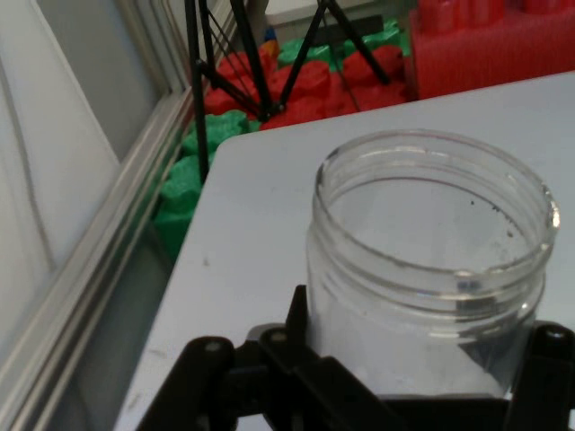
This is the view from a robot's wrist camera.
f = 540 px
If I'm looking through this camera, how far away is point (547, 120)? about 67.4 centimetres
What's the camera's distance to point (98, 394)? about 76.6 centimetres
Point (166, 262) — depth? about 104.5 centimetres
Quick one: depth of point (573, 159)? about 60.8 centimetres
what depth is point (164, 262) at about 103.5 centimetres
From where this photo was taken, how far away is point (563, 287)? about 47.9 centimetres
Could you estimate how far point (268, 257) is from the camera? about 60.8 centimetres
